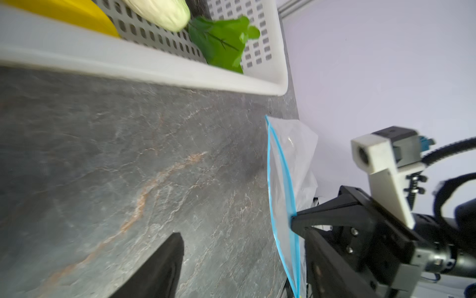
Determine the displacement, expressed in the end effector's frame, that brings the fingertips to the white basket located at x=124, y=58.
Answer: 1.7 in to the left, then 3.4 in up, then 0.4 in forward.
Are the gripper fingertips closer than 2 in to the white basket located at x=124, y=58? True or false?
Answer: False.
